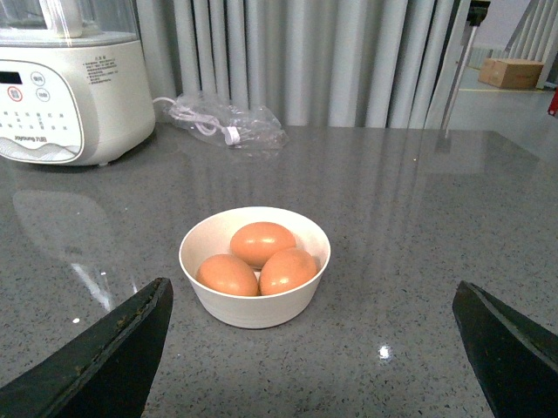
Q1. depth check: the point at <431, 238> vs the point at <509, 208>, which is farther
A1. The point at <509, 208>

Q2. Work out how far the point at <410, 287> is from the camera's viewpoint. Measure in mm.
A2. 303 mm

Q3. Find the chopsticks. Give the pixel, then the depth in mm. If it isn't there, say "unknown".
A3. unknown

